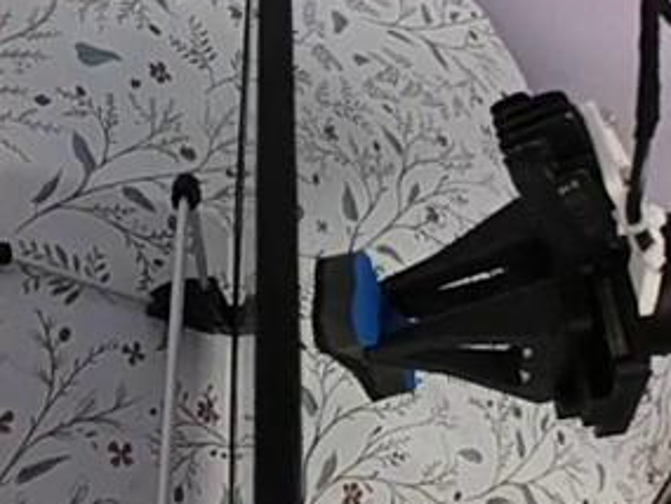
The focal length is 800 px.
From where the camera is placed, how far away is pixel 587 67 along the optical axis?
865mm

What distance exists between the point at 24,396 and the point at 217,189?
0.615 feet

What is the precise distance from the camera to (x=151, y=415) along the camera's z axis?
38.9 cm

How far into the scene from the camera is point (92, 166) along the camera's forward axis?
0.431 metres

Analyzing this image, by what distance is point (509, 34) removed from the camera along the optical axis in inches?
36.19

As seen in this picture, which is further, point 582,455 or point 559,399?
point 582,455

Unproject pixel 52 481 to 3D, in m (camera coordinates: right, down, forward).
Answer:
(-0.127, 0.105, 0.339)

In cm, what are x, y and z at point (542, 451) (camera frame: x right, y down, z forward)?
(15.9, 15.2, 59.0)

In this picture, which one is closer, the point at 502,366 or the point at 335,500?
the point at 502,366

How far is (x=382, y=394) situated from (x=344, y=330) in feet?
0.191

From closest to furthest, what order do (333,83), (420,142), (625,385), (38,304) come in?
(625,385)
(38,304)
(333,83)
(420,142)

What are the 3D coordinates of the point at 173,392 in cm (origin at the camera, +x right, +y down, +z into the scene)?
(-8.2, 7.2, 39.9)

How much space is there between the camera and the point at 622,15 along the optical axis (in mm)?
827

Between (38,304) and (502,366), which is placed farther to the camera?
(38,304)

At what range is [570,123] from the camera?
23.0 centimetres

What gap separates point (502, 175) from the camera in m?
0.727

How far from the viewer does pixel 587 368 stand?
0.290 metres

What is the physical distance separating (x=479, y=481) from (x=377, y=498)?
0.096 metres

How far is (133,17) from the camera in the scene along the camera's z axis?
50.1 centimetres

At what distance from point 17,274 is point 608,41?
70.4cm

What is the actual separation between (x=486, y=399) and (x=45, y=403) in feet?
1.069

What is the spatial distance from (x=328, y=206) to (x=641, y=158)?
1.088 feet

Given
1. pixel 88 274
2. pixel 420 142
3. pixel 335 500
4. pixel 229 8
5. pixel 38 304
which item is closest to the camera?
pixel 38 304
